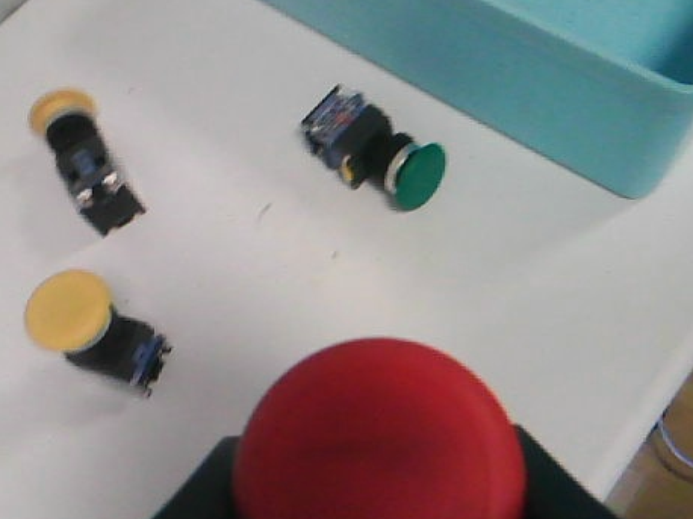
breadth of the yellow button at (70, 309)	0.036 metres
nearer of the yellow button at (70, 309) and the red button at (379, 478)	The red button
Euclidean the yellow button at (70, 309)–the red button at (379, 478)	0.268 metres
